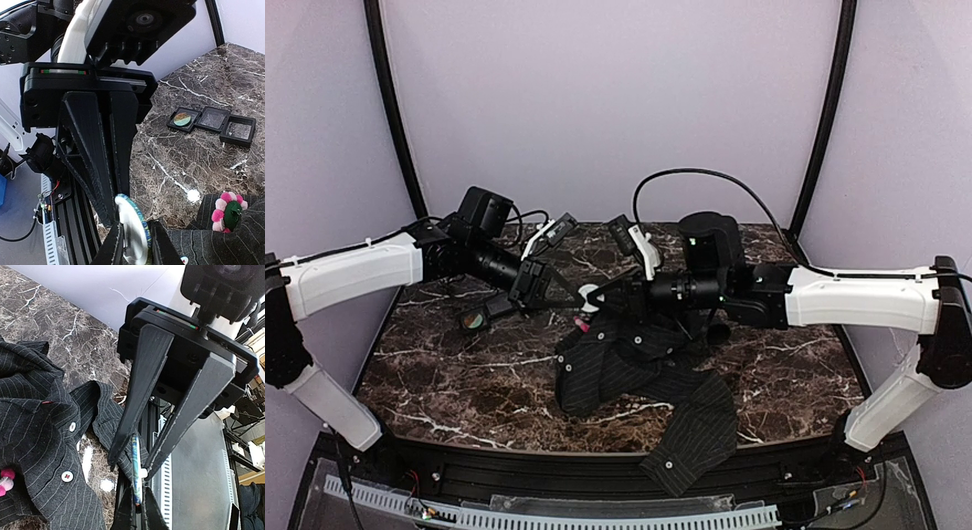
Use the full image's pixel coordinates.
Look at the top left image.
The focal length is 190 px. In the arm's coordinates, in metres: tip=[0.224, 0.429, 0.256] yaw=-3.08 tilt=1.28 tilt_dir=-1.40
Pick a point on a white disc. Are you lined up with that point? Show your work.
White disc: pixel (131, 226)
Spot straight below the gripper: (138, 228)
Gap right in the picture ≈ 0.002 m
Gap up in the picture ≈ -0.003 m
Picture right, in the arm's axes = (cos(yaw), sin(yaw)) = (cos(-3.08), sin(-3.08)) = (-0.998, -0.062)
Picture up, in the arm's axes = (-sin(yaw), cos(yaw)) = (0.062, -0.998)
Move = gap right * picture right + gap up * picture up = 0.002 * (-0.998, -0.062) + (-0.003) * (0.062, -0.998) = (-0.002, 0.003) m
Goal = tip + move = (0.224, 0.429) + (-0.002, 0.003) = (0.222, 0.432) m
Distance to move = sqrt((-0.002)^2 + 0.003^2) = 0.004 m
Lined up (within 0.02 m)? 0.004 < 0.02, so yes
